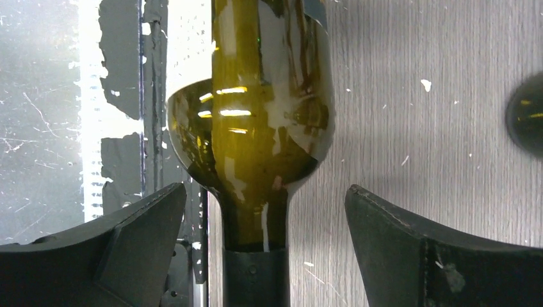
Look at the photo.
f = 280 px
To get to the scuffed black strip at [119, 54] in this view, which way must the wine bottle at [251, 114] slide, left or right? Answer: left
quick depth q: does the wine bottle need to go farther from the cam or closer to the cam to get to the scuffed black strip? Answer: farther
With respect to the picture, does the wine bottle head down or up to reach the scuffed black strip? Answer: up
